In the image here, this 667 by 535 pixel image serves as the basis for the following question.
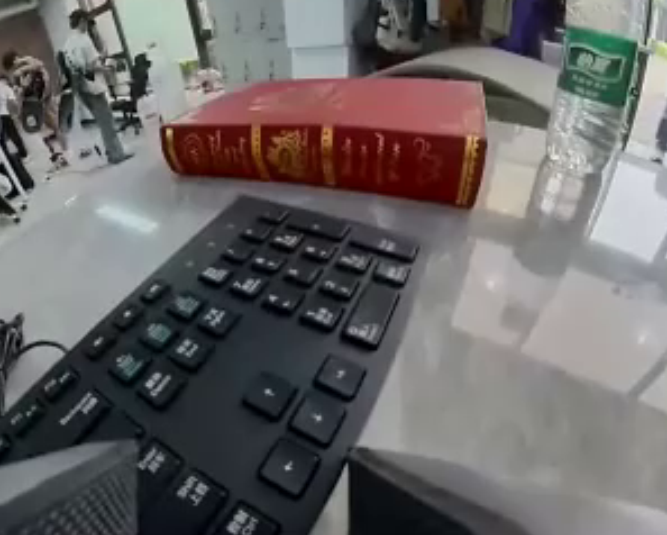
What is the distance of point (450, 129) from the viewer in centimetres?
22.3

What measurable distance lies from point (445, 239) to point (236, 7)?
322.9cm

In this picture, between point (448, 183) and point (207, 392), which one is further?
point (448, 183)

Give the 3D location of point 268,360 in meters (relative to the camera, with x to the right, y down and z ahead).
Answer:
(-0.027, 0.040, 0.139)

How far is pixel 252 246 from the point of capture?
0.194 m

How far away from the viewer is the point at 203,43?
3470mm

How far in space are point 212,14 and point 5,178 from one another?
260.2cm

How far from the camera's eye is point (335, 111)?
0.866 feet

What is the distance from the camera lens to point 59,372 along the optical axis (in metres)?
0.117

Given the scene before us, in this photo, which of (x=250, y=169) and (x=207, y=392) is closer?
(x=207, y=392)

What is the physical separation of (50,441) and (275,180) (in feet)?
0.799

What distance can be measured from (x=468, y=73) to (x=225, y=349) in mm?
1718

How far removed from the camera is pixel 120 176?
33.3 centimetres

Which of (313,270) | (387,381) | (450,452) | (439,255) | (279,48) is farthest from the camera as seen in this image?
(279,48)

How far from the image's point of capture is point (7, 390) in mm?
115

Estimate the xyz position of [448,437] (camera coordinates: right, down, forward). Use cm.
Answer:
(4.7, 6.4, 12.6)

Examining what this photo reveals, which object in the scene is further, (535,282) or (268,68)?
(268,68)

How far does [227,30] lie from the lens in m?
2.595

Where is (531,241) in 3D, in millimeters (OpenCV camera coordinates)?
(129, -17, 218)

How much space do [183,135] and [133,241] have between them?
0.380 feet

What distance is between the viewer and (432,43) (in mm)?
2141

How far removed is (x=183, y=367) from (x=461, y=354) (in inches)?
4.90

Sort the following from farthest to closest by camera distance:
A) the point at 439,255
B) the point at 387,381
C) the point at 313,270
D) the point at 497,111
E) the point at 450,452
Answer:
the point at 497,111 > the point at 439,255 > the point at 313,270 > the point at 387,381 > the point at 450,452
